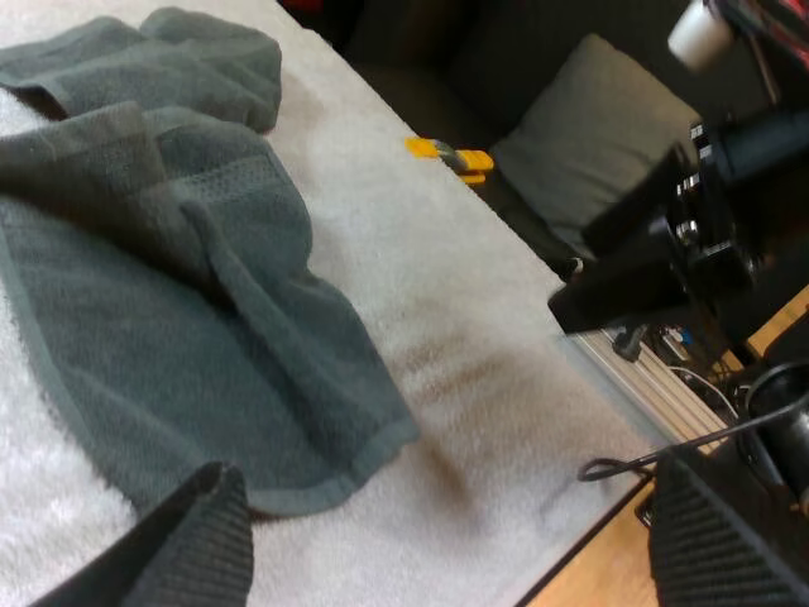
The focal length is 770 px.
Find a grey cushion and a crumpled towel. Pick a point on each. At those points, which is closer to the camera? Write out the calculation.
Grey cushion: pixel (594, 115), depth ≈ 126.4 cm
Crumpled towel: pixel (164, 49), depth ≈ 57.5 cm
Compare the depths: 57.5 < 126.4
Answer: crumpled towel
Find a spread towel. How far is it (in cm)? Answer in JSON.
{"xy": [164, 330], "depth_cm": 41.6}
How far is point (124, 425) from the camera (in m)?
0.352
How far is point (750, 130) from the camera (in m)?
0.330
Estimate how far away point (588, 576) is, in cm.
41.7
